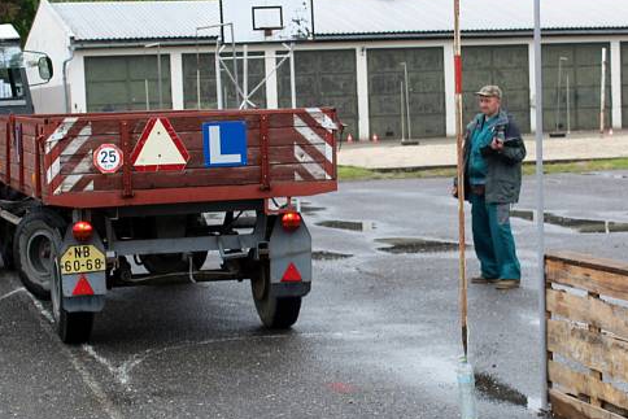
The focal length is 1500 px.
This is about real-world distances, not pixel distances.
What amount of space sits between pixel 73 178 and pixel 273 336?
2107mm

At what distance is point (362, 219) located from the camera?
22.0 m

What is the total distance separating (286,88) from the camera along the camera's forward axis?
4757 cm

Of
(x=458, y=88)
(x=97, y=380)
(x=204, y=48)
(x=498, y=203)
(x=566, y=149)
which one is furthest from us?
(x=204, y=48)

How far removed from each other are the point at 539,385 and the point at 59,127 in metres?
3.96

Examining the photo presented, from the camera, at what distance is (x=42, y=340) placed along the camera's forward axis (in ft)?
39.5

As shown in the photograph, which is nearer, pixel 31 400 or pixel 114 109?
pixel 31 400

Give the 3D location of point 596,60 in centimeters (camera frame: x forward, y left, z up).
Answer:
(5086, -956, 505)

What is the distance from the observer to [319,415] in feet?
29.5

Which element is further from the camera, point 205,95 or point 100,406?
point 205,95

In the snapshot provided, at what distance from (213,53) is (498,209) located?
3324 cm

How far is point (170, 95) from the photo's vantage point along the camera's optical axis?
46423 millimetres

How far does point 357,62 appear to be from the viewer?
48.5 metres

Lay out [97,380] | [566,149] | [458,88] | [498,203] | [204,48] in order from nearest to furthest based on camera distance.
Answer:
[458,88] < [97,380] < [498,203] < [566,149] < [204,48]

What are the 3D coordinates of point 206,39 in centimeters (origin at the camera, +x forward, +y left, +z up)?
(4618, 329, 522)

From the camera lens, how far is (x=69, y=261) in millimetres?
11191

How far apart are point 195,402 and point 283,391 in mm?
618

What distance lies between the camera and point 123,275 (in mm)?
11740

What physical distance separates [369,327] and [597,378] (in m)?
4.18

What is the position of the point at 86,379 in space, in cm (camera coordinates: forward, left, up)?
(1037, 158, -118)

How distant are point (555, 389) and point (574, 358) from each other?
1.33 ft

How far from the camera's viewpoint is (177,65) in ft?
152

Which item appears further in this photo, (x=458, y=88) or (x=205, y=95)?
(x=205, y=95)
